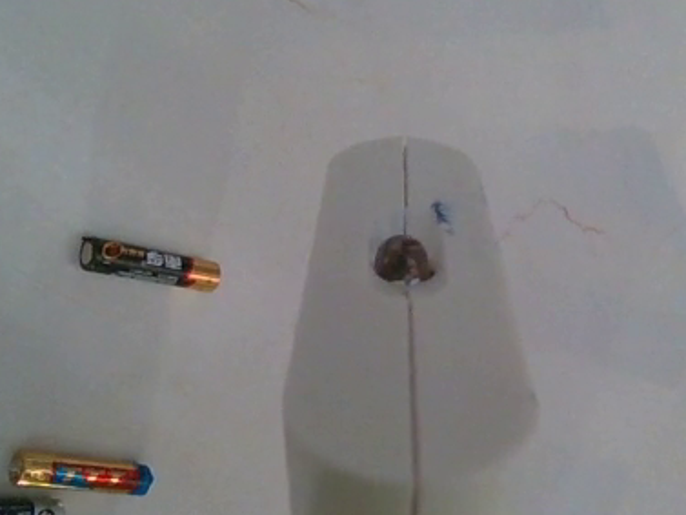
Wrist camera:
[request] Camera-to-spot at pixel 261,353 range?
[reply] approximately 261mm
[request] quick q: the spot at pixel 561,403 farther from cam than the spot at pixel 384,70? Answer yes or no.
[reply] yes
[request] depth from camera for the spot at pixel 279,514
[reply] approximately 279mm
